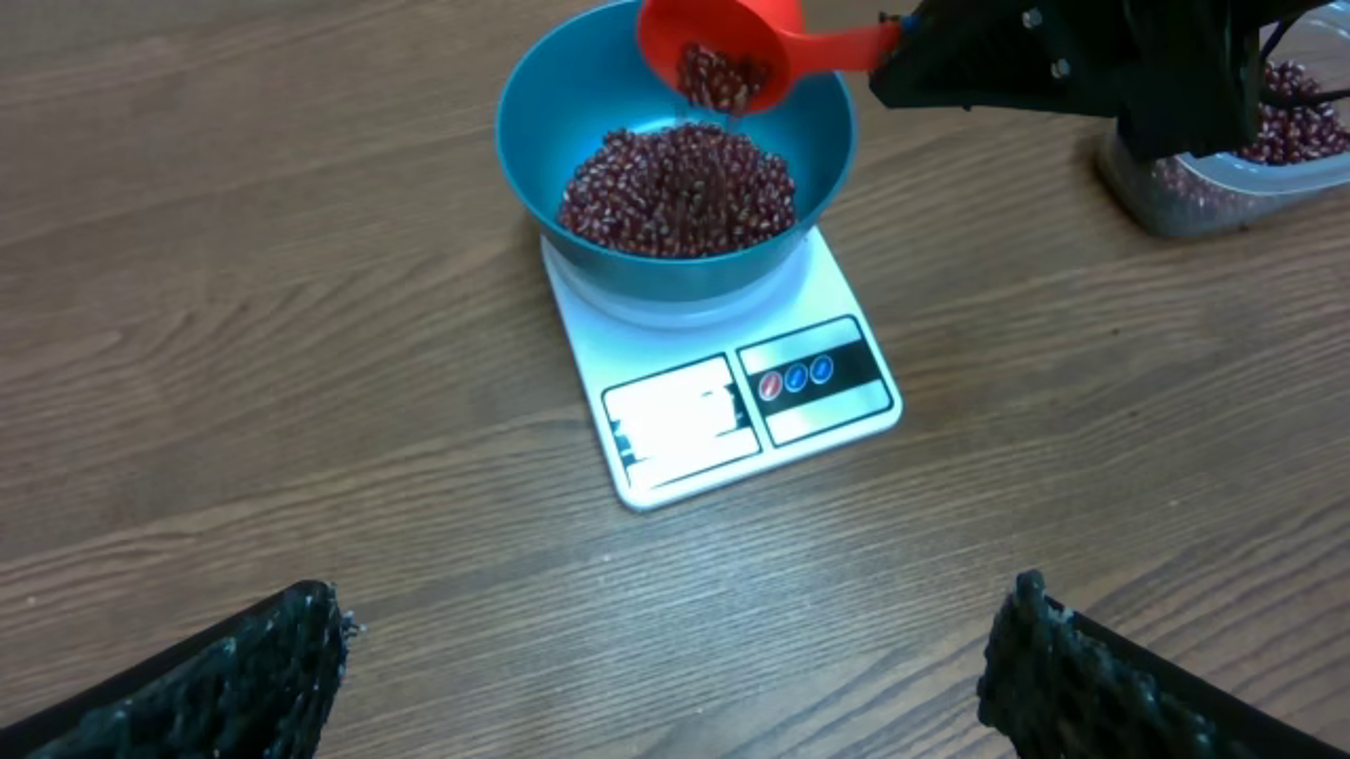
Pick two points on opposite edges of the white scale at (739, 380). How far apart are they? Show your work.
Physical span: about 15.1 cm
Edges: (583, 379), (850, 290)
Span in pixels = sqrt((850 - 583)^2 + (379 - 290)^2) = 281 px
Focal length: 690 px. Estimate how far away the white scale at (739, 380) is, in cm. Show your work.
Distance = focal length * physical span / span in pixels = 690 * 15.1 / 281 = 37.1 cm
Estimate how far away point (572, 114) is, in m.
0.37
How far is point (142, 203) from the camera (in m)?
0.42
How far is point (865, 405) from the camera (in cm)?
35.1
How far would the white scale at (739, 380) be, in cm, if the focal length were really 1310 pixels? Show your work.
Distance = focal length * physical span / span in pixels = 1310 * 15.1 / 281 = 70.4 cm
